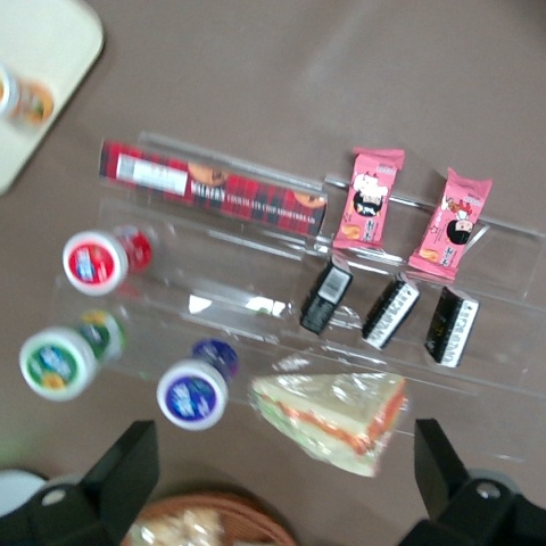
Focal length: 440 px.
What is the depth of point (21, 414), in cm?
62.4
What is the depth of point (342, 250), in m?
0.559
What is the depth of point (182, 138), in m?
0.553
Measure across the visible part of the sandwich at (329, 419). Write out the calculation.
Actual size ~ 8.6 cm
Opposite edges: (329, 374), (329, 463)
Apparent size = 463 - 374 = 89 px
